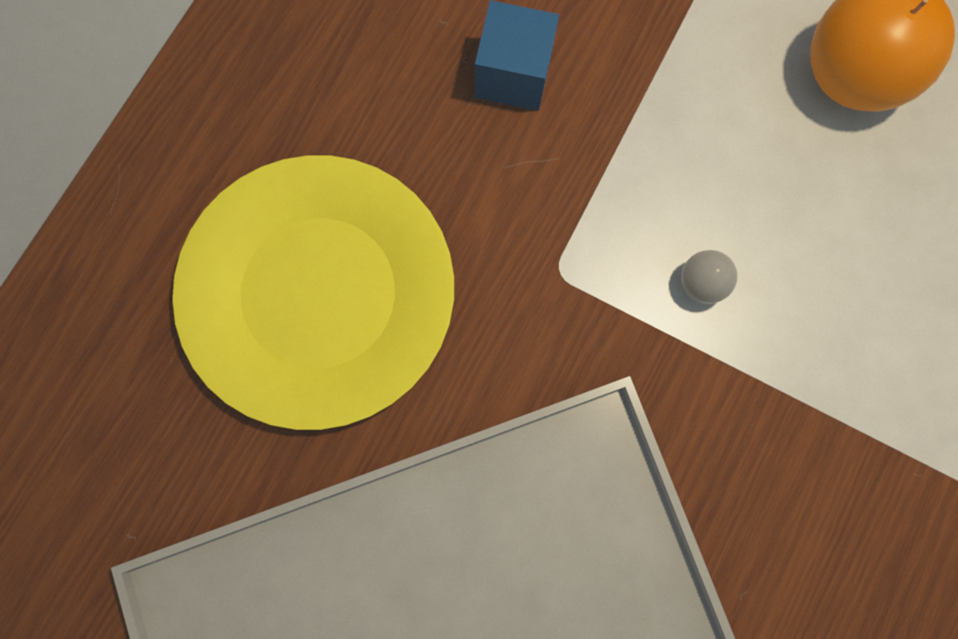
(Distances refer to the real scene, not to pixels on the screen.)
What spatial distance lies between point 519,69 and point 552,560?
27.7 centimetres

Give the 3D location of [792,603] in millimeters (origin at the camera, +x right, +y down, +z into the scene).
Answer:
(175, 158, 413)

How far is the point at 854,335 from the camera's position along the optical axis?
43.9 cm

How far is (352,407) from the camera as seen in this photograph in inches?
16.35

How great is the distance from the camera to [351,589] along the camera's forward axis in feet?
1.341

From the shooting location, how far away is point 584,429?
425 millimetres

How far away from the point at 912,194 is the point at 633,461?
240 millimetres

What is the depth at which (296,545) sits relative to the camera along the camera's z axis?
0.413m

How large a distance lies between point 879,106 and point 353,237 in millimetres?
316

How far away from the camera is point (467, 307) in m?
0.440

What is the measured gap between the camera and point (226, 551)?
1.350 ft

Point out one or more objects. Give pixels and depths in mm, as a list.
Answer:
- ball (709, 276): 413 mm
- plate (313, 292): 436 mm

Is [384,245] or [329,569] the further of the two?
[384,245]

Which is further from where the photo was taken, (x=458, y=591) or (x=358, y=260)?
(x=358, y=260)

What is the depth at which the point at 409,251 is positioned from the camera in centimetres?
43.5

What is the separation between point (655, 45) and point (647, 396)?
0.223 meters

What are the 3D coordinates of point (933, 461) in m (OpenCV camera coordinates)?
(0.262, 0.082, 0.427)
